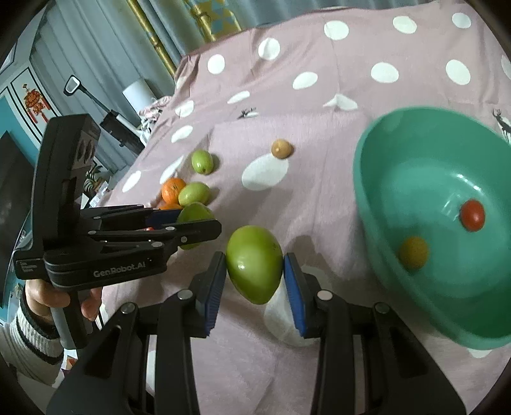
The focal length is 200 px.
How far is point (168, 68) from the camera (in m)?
0.893
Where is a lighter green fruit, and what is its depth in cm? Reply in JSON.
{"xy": [255, 271], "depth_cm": 10.5}
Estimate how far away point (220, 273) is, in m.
0.102
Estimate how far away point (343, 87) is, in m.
0.330
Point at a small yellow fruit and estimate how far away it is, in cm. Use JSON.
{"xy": [414, 253], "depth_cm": 10.9}
